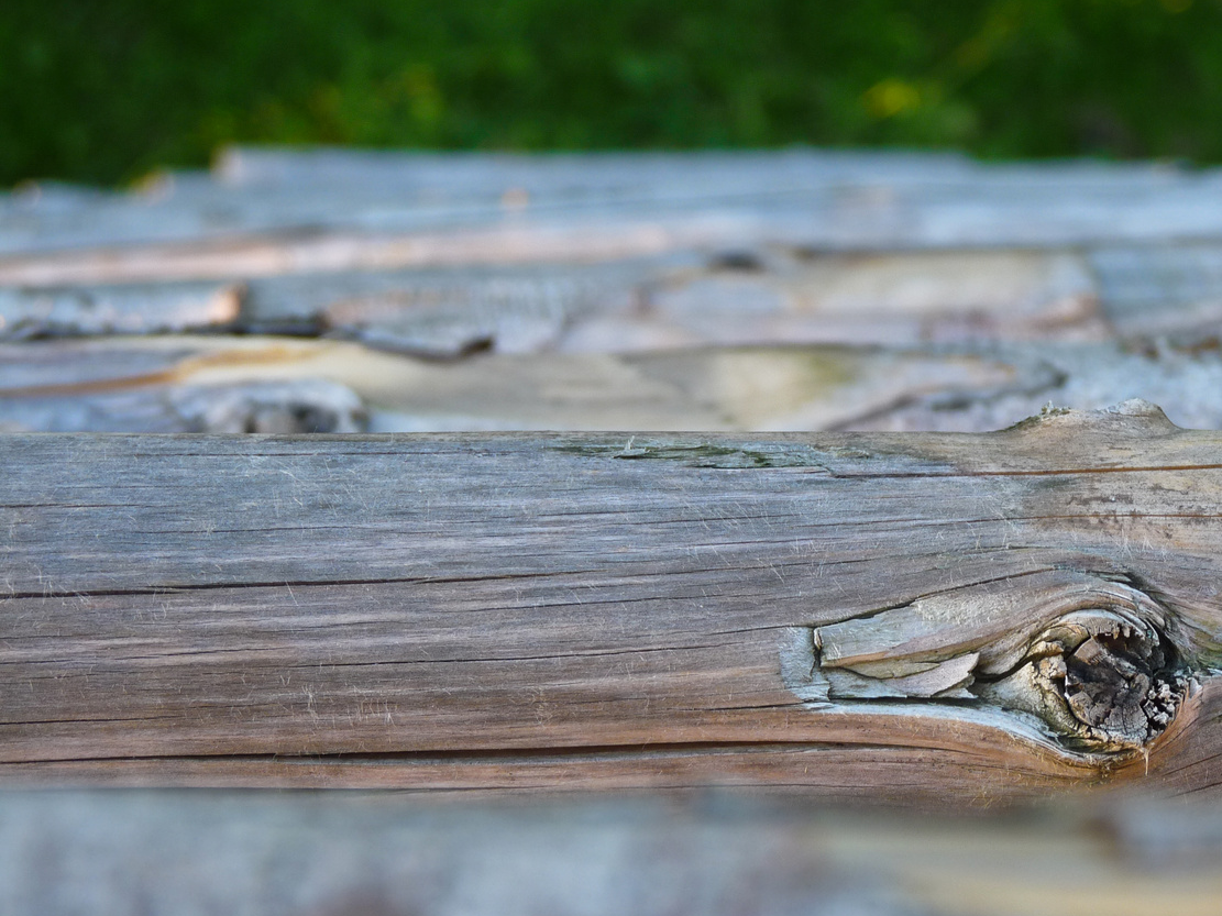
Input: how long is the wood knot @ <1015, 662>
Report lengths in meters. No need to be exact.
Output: 0.10 meters
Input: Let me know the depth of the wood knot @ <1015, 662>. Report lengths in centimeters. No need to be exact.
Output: 44 centimeters
